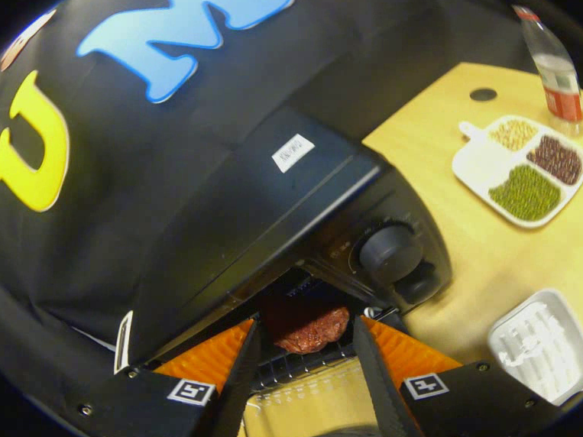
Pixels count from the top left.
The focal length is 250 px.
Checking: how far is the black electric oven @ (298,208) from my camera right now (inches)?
About 5.2in from the camera.

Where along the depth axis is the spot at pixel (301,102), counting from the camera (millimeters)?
The depth is 375mm.

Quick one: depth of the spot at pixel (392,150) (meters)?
0.378m.

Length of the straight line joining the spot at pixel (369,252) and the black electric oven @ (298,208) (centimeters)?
About 4.7cm.

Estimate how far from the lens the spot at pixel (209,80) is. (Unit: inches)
I'd say 13.0in.

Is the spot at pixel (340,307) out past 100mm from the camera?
yes

